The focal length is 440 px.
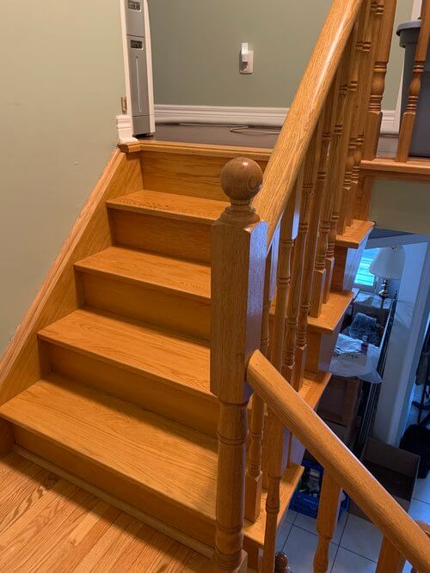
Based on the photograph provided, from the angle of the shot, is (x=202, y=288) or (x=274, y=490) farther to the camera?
(x=202, y=288)

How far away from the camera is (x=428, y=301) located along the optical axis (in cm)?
379

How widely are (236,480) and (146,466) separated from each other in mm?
530

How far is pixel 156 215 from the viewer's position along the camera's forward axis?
6.22 feet

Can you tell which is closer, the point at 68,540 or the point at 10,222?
the point at 68,540

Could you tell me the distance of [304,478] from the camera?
3.96m

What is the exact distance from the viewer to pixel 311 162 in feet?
3.76

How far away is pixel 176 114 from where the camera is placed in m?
3.60

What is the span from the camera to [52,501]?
1524 mm

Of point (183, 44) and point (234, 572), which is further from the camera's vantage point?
point (183, 44)

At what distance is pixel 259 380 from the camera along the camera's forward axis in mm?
853

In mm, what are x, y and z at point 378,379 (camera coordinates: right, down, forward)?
(1495, 848, 4039)

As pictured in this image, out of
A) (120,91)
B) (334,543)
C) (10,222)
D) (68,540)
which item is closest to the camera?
(68,540)

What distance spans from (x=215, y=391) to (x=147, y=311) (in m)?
0.96

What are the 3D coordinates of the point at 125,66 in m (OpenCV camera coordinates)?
(-0.41, -1.01, 2.04)

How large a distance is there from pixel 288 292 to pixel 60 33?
140 cm

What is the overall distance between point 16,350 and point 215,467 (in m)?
0.88

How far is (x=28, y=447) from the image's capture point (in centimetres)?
171

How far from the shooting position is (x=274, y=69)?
3.15m

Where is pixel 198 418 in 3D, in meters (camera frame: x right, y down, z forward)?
(-0.06, 0.46, 1.54)

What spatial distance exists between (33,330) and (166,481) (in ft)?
2.67

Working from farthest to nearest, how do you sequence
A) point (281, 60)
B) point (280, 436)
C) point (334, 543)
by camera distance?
1. point (334, 543)
2. point (281, 60)
3. point (280, 436)

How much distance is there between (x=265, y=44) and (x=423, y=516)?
13.8 feet
